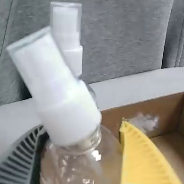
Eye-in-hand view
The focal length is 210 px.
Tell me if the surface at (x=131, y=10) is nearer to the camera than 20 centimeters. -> No.
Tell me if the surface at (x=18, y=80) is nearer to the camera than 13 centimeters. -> No.
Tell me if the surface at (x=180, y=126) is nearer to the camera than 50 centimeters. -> Yes.
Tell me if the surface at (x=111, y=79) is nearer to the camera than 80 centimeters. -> Yes.
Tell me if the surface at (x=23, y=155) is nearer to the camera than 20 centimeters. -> Yes.
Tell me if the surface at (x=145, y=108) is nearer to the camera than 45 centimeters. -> Yes.
